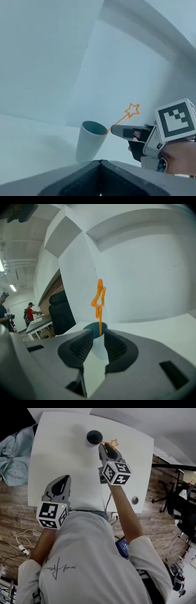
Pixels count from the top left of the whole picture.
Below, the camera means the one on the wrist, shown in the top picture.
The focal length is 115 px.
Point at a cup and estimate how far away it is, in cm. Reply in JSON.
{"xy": [91, 141], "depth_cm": 30.1}
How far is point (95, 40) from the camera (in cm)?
59.3
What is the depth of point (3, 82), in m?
0.374
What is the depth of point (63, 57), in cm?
41.7
